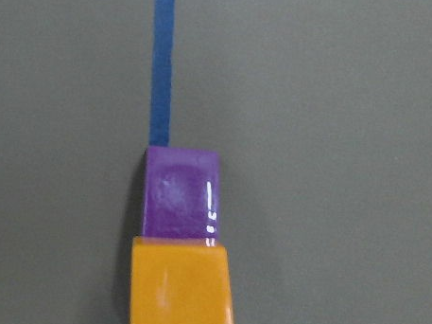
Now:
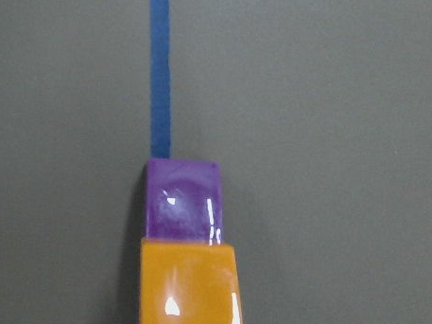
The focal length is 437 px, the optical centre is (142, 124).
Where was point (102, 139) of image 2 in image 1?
[101, 133]
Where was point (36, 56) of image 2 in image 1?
[38, 46]
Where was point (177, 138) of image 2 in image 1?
[176, 135]
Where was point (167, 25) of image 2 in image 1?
[172, 18]
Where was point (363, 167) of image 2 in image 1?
[362, 171]
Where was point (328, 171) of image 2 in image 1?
[326, 174]
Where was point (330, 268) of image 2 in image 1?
[320, 269]
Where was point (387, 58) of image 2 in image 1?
[396, 60]
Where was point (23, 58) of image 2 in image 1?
[25, 48]
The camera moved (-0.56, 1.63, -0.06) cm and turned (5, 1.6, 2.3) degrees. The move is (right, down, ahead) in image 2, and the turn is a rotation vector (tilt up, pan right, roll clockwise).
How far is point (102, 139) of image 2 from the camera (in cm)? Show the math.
Match in image 1: (101, 133)
Lens distortion: small
Without the rotation = (101, 133) rotated by (-5, -1.6, -2.3) degrees = (90, 173)
Shift in y = 173 − 139 = 34 px
Pixels from centre = 173 − 124 = 49 px
Depth = (focal length × move down − pixels from centre × move ahead) ÷ shift = (437 × 1.63 − 49 × (-0.06)) ÷ 34 = (712.31 − (-2.94)) ÷ 34 = 715.25 ÷ 34 = 21.0 cm
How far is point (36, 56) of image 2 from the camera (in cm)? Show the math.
Match in image 1: (38, 46)
Lens distortion: small
Without the rotation = (38, 46) rotated by (-5, -1.6, -2.3) degrees = (24, 89)
Shift in y = 89 − 56 = 33 px
Pixels from centre = 89 − 124 = -35 px
Depth = (focal length × move down − pixels from centre × move ahead) ÷ shift = (437 × 1.63 − (-35) × (-0.06)) ÷ 33 = (712.31 − 2.1) ÷ 33 = 710.21 ÷ 33 = 21.5 cm
